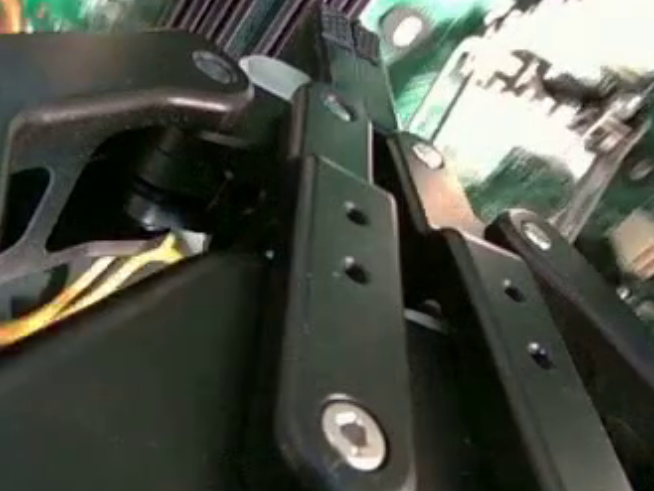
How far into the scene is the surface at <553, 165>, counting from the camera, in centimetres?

approx. 20.3cm

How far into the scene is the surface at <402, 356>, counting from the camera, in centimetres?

approx. 8.2cm

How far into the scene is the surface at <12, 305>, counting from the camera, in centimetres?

approx. 23.4cm

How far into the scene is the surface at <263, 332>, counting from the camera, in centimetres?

approx. 8.2cm

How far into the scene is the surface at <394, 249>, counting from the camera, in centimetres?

approx. 9.8cm

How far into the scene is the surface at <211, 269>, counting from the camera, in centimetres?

approx. 8.9cm

